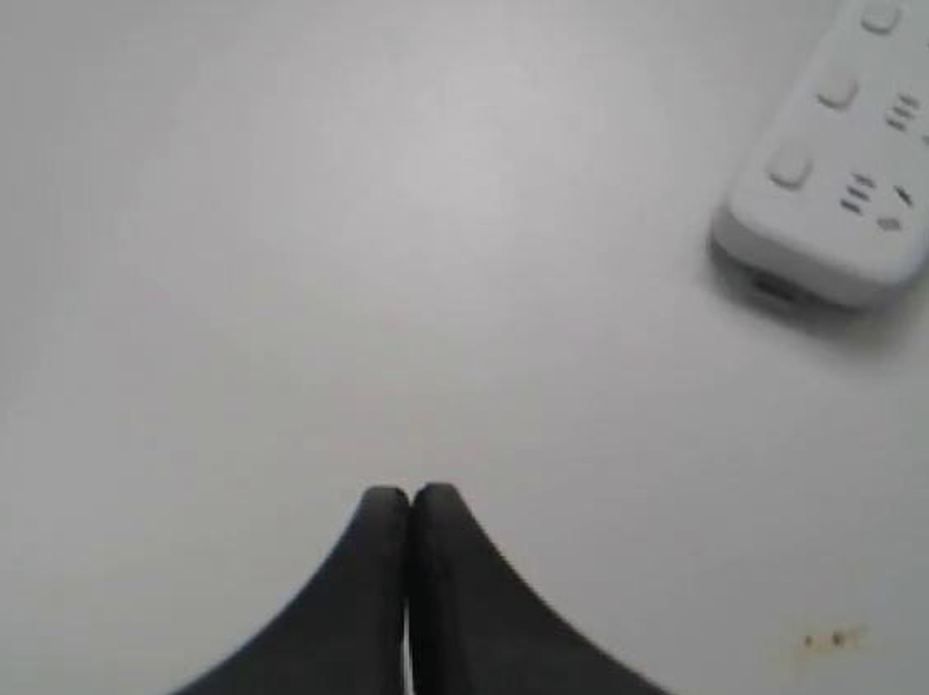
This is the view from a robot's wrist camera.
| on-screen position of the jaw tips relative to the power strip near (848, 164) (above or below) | below |
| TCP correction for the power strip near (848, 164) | right 161 millimetres / up 33 millimetres |
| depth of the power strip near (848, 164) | 302 millimetres |
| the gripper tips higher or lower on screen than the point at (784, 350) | lower |
